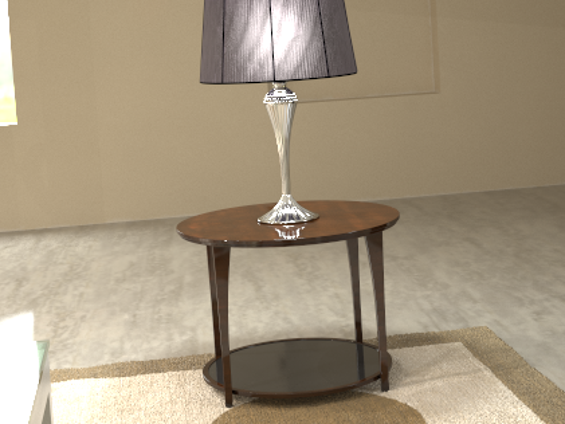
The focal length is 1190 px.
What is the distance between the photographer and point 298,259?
552 cm

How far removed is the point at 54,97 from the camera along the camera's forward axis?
6.74 meters

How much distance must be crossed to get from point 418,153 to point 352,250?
10.9 ft

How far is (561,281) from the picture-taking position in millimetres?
4762

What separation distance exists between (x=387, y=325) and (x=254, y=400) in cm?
91

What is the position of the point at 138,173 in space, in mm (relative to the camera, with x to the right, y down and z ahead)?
(-828, -223, 6873)

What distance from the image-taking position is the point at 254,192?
22.9ft

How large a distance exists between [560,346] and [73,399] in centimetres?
155

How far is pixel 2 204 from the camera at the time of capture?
680 cm

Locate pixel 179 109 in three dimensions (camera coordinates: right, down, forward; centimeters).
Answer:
(-60, -59, 684)

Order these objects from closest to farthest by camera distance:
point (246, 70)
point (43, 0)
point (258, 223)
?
point (246, 70) < point (258, 223) < point (43, 0)

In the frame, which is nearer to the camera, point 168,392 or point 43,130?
point 168,392

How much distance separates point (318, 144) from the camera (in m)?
6.98

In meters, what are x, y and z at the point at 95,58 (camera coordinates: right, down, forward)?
(-1.06, -0.88, 6.74)

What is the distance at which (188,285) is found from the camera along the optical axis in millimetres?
5139

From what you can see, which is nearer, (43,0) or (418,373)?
(418,373)

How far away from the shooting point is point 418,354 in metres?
3.83

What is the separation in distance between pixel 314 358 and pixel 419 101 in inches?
139

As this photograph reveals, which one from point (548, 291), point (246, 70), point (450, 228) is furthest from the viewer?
point (450, 228)

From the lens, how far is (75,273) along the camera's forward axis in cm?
555

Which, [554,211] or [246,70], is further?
[554,211]

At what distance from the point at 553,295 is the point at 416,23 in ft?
9.66

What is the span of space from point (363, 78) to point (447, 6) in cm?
66
